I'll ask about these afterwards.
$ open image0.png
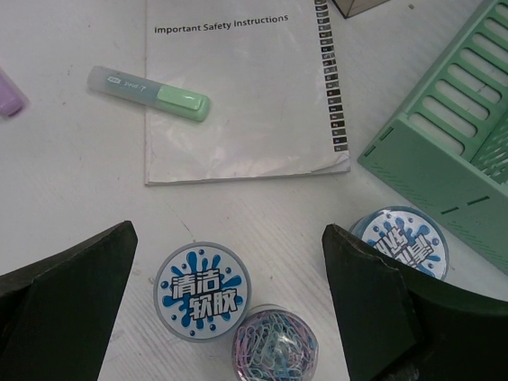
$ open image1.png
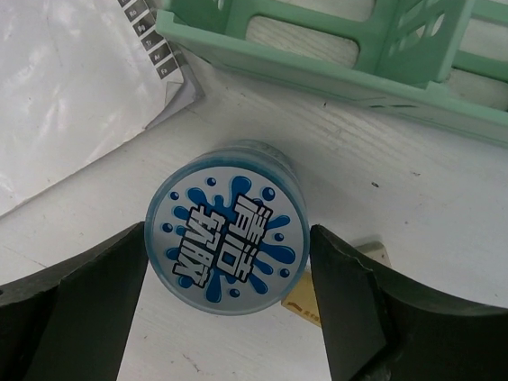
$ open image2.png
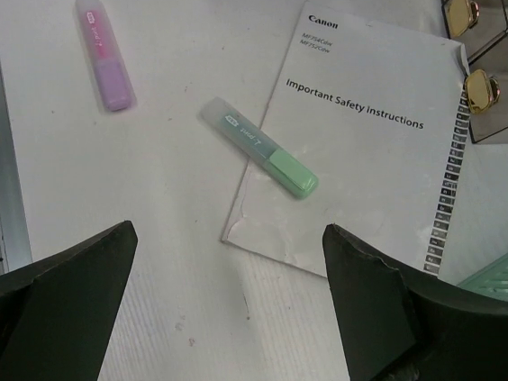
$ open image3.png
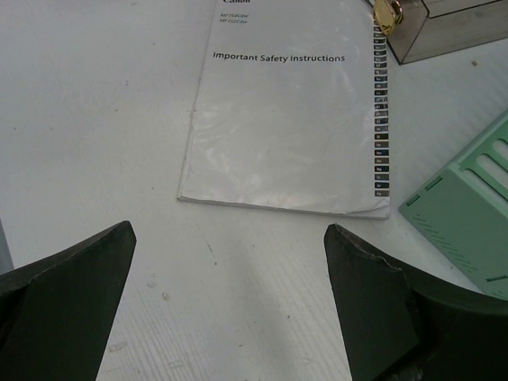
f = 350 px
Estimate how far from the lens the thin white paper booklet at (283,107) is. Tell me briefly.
33.9 centimeters from the camera.

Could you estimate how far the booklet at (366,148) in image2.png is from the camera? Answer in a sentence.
It's about 32.5 centimeters away.

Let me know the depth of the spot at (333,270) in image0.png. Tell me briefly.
Estimated at 13.7 centimeters.

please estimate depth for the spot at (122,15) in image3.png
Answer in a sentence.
The depth is 39.5 centimeters.

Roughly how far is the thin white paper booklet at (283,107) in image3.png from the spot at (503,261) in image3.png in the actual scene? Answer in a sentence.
My estimate is 21.4 centimeters.

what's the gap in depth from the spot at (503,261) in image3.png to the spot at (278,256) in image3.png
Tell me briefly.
Just about 5.3 centimeters.

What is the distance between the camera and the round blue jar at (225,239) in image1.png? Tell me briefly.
Looks like 12.9 centimeters.

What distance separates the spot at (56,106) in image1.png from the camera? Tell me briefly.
Depth: 18.8 centimeters.

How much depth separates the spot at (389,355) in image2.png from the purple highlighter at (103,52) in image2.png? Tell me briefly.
Just about 22.3 centimeters.

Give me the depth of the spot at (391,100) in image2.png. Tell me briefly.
Somewhere near 33.7 centimeters.

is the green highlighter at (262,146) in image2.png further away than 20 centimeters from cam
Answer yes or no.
Yes

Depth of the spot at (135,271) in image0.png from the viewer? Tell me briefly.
Somewhere near 29.4 centimeters.

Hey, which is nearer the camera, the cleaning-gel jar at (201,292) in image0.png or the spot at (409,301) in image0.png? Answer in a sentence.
The spot at (409,301) in image0.png is closer.

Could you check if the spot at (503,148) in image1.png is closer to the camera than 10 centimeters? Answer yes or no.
No

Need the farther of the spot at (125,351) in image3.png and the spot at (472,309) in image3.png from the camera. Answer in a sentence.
The spot at (125,351) in image3.png is deeper.

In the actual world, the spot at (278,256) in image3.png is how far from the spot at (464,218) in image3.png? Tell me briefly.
Straight line: 14.0 centimeters.

